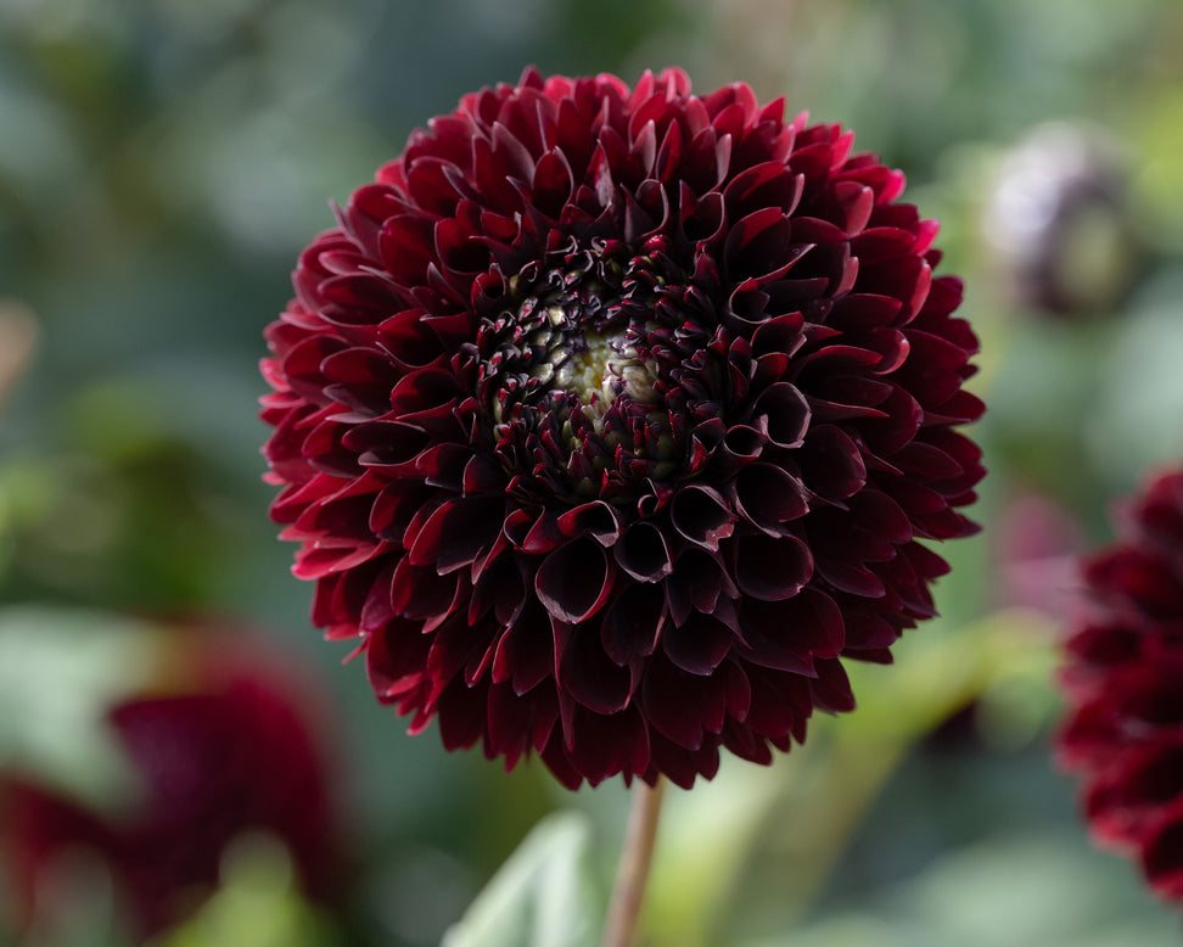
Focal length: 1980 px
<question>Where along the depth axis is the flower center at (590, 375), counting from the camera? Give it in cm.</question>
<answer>22.6 centimeters.</answer>
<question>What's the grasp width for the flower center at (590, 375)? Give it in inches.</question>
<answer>I'd estimate 1.1 inches.</answer>
